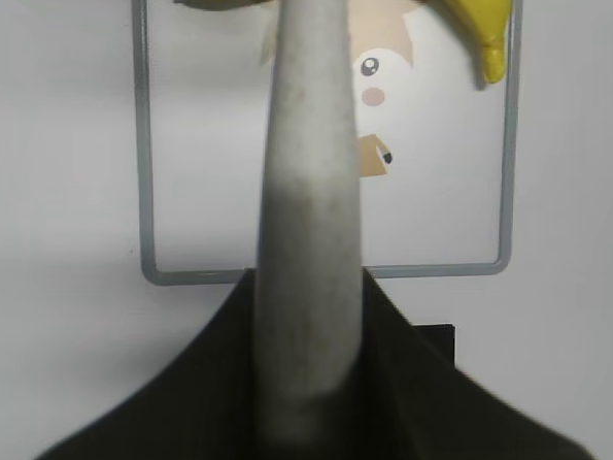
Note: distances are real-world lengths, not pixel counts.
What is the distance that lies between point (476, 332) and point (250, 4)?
0.775 ft

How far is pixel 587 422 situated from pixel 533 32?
0.250m

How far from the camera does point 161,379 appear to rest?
77 millimetres

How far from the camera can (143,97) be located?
278mm

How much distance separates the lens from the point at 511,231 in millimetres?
306

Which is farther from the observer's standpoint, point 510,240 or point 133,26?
point 510,240

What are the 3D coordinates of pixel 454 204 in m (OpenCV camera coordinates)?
(0.089, -0.015, 0.301)

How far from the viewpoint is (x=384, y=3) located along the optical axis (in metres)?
0.277

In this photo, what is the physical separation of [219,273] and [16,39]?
16.9 cm

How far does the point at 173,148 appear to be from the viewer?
0.283m

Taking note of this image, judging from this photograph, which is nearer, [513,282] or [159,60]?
[159,60]

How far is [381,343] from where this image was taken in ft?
0.281

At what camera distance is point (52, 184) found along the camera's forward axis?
28.8 centimetres

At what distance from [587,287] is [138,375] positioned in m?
0.281

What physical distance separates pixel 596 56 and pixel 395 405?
0.302m

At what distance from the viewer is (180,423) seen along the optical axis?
0.065 m

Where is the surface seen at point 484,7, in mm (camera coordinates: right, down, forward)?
(92, -115, 256)

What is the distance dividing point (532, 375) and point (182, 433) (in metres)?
0.316

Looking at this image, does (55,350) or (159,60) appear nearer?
(159,60)

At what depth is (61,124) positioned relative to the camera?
0.282 meters

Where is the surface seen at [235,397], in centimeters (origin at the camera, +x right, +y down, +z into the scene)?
(-1.0, 2.3, 7.3)
